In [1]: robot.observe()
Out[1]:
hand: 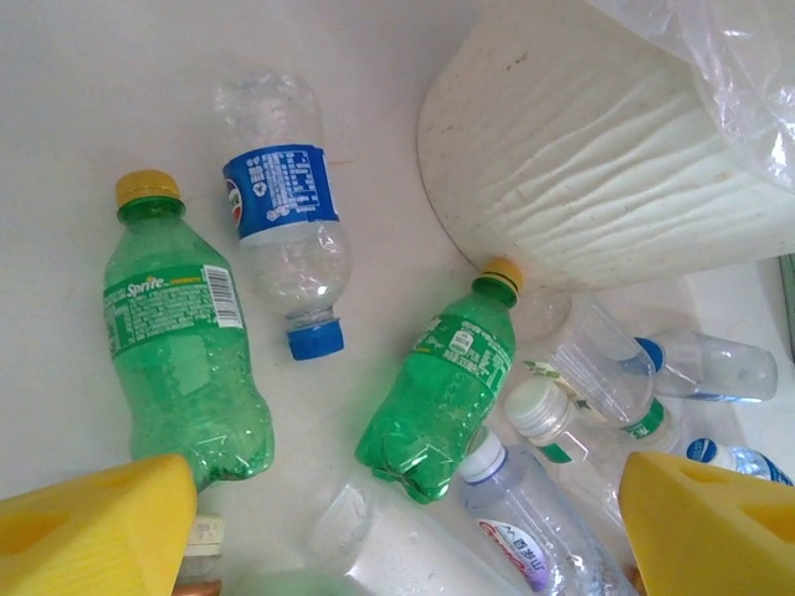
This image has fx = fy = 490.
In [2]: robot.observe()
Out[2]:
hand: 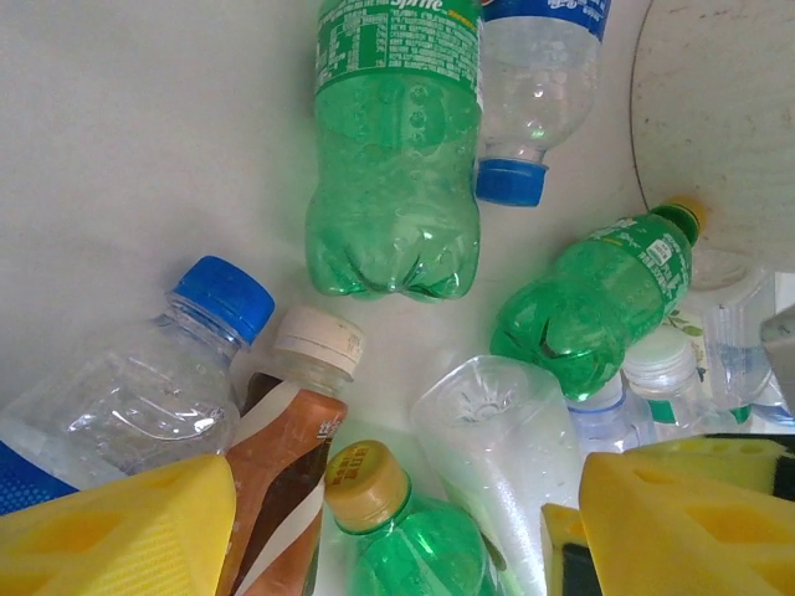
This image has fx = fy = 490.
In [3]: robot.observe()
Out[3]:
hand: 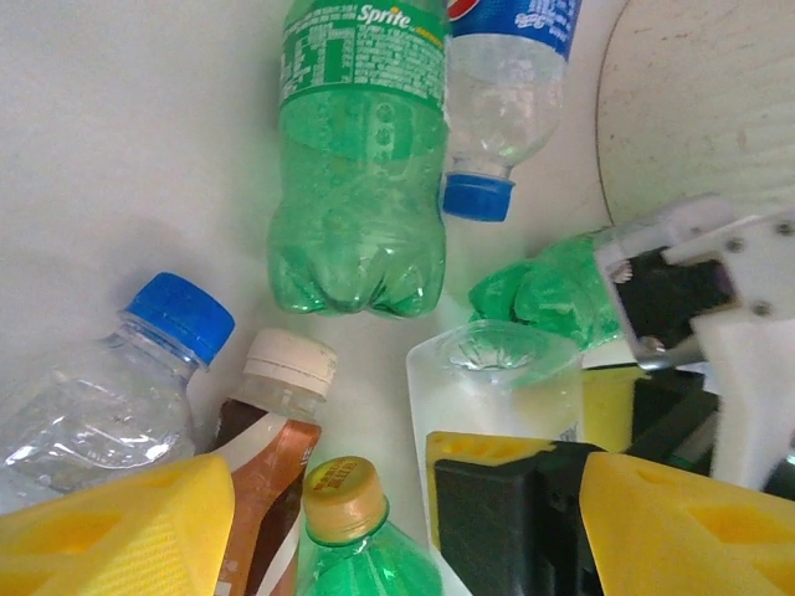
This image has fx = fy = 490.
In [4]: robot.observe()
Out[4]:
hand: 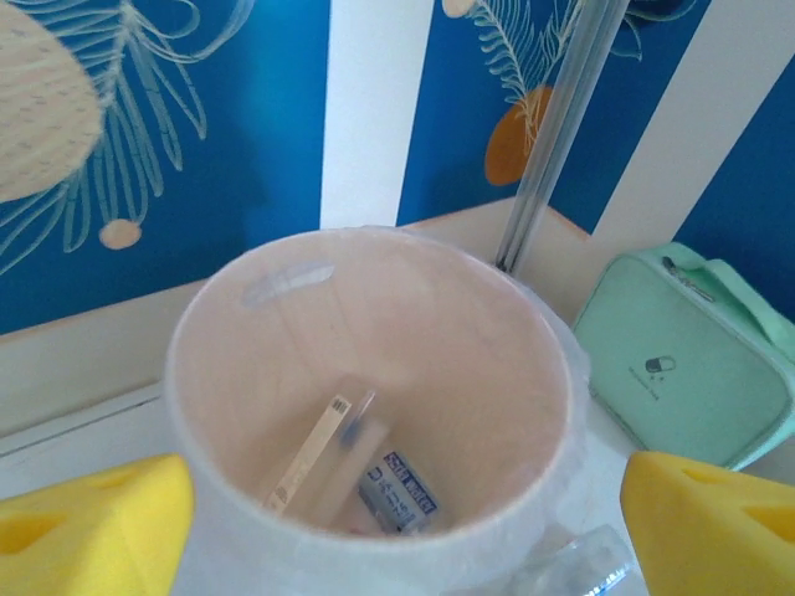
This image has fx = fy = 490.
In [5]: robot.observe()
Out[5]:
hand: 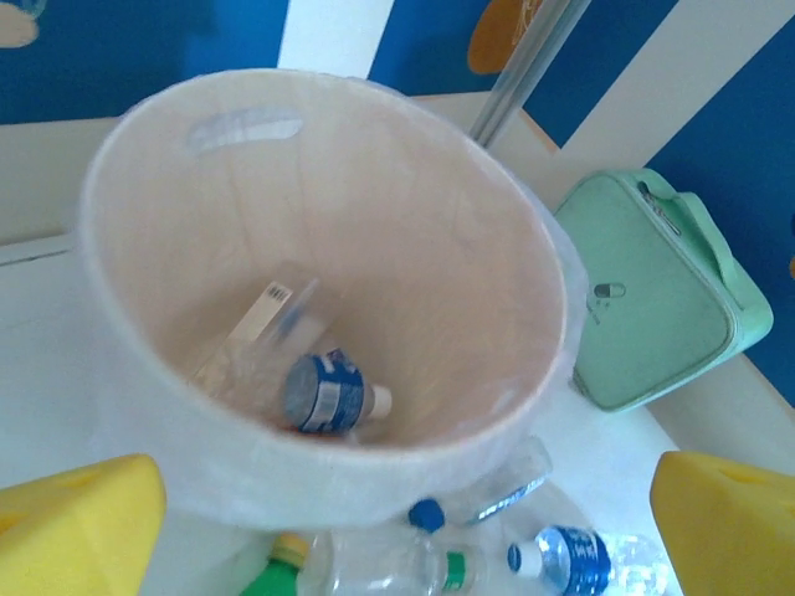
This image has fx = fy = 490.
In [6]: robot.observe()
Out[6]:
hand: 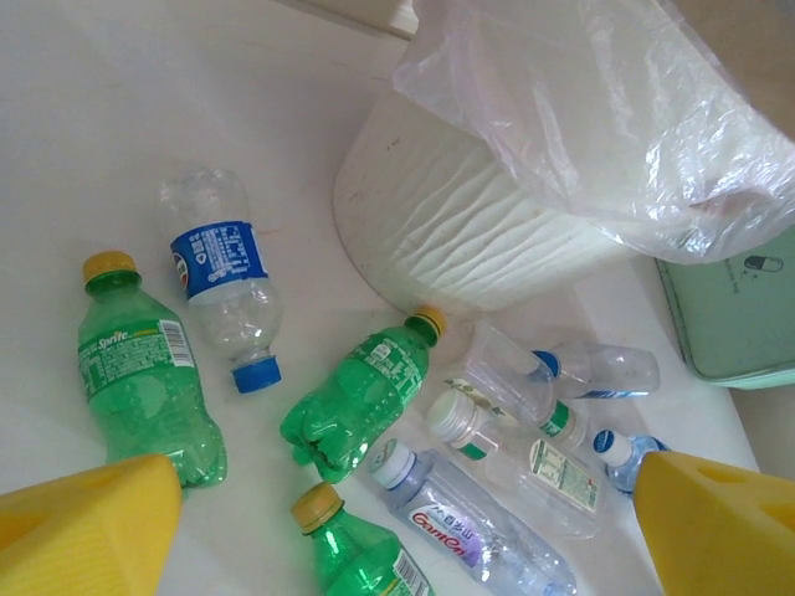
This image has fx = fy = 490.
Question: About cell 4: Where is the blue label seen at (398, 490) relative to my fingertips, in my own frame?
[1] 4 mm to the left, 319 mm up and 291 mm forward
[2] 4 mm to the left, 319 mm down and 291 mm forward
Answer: 2

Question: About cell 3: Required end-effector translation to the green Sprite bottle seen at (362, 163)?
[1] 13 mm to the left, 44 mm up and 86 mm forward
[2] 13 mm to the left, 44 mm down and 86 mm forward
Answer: 1

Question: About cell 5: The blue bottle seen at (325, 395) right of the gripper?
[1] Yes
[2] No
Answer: 2

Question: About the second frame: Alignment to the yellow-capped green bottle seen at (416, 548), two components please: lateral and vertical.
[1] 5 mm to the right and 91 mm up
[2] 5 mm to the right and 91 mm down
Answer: 2

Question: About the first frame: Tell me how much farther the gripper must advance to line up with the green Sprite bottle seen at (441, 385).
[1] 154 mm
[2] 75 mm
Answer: 1

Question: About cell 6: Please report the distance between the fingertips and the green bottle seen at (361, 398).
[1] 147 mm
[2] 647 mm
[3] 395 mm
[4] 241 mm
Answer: 4

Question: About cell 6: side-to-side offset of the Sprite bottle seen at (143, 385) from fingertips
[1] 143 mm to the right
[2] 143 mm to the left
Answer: 2

